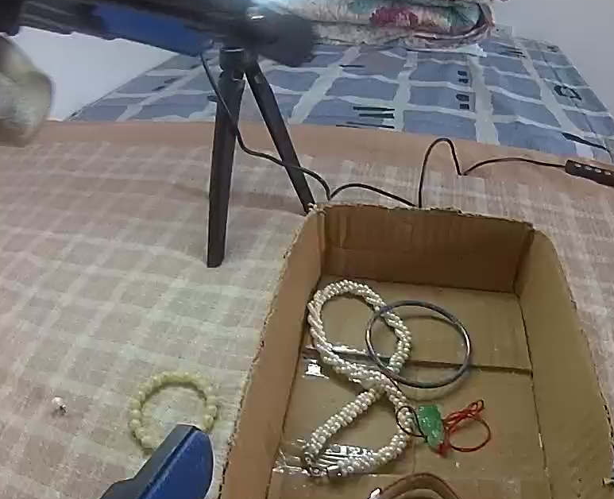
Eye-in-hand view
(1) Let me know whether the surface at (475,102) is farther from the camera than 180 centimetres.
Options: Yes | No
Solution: No
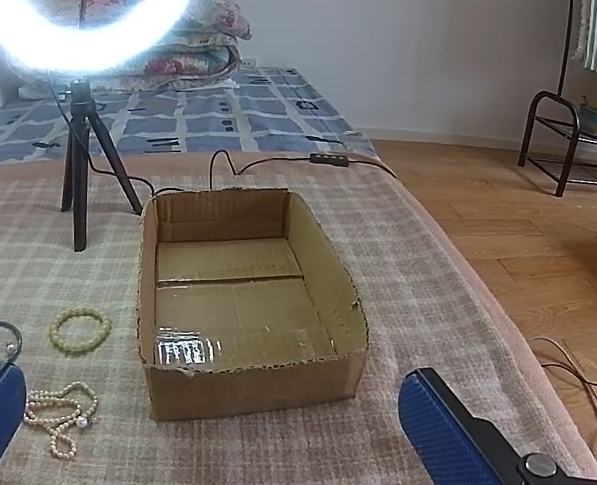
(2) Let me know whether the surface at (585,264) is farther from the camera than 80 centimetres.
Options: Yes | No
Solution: Yes
